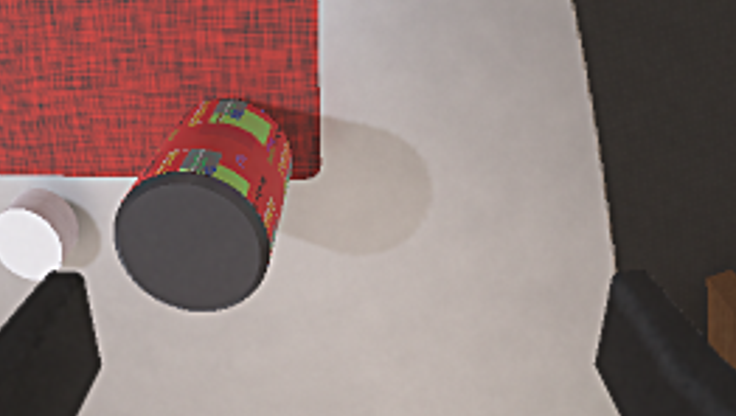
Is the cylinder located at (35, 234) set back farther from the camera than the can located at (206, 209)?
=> Yes.
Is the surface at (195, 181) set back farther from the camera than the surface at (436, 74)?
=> No.
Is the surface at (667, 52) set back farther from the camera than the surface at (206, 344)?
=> Yes.
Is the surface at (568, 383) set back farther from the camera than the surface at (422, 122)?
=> Yes.
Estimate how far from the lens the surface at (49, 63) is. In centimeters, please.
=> 38.2 cm.
